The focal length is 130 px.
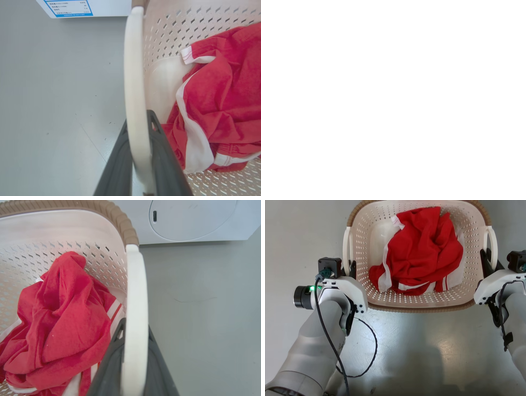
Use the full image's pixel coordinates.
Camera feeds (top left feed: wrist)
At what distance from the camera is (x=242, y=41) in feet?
0.552

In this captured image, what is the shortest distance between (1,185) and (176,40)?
36.0 centimetres

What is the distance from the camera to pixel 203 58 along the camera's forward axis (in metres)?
0.190

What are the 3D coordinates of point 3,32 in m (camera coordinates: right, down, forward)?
(-0.223, -0.116, 0.250)

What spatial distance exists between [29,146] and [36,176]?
0.049m

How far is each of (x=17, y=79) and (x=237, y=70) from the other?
1.131 feet

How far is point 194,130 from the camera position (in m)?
0.137

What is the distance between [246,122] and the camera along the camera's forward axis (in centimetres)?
14.2

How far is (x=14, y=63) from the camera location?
0.805 feet

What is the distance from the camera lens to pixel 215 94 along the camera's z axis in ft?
0.510

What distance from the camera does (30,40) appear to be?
24.9 centimetres

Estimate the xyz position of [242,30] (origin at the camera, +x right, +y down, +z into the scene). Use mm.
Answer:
(153, -94, 168)

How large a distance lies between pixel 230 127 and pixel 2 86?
35.1 centimetres

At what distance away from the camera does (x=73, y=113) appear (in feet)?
0.772

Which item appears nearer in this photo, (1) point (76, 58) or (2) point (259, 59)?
(2) point (259, 59)

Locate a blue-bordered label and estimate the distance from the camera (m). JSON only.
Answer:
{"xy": [70, 7], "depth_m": 0.249}

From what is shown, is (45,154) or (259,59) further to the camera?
(45,154)

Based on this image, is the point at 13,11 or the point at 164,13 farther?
the point at 13,11
